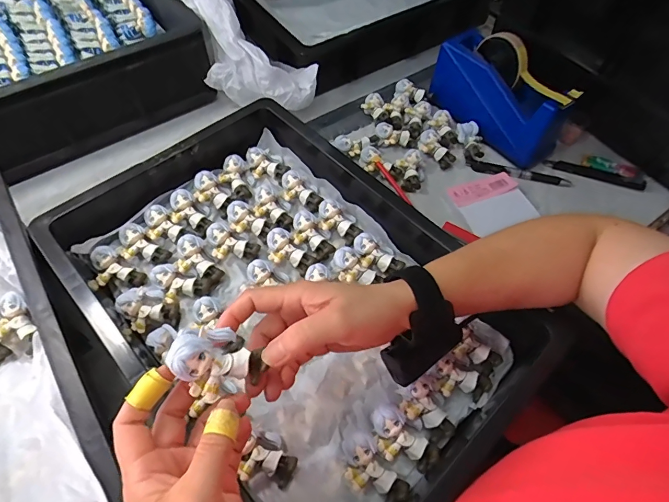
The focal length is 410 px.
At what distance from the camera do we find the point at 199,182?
0.49 m

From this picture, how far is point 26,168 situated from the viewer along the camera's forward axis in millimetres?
543

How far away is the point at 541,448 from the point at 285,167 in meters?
0.40

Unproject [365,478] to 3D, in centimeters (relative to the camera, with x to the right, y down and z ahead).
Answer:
(2.5, 18.7, 33.2)

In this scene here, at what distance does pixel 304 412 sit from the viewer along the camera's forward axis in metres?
0.37

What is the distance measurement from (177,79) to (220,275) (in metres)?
0.32

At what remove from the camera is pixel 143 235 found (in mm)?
454

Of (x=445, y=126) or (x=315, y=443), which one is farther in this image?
(x=445, y=126)

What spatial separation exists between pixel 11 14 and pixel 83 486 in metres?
0.69

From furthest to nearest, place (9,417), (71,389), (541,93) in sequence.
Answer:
(541,93)
(9,417)
(71,389)

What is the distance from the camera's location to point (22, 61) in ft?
1.84

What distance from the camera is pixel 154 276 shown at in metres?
0.42

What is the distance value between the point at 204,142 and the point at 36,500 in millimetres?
399

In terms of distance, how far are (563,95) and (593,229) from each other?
210 millimetres

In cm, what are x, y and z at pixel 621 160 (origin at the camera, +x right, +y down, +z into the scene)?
(35.1, -11.0, 49.6)

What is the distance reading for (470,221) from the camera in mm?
495

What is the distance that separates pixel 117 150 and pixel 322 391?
1.512 ft

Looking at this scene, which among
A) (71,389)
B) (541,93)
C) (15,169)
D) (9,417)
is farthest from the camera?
(15,169)

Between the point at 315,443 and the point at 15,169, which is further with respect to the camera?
the point at 15,169

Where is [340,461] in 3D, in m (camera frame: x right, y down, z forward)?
(0.005, 0.182, 0.351)

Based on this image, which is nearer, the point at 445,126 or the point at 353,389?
the point at 353,389

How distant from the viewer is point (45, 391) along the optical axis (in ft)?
1.11

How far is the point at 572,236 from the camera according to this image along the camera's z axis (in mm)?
324
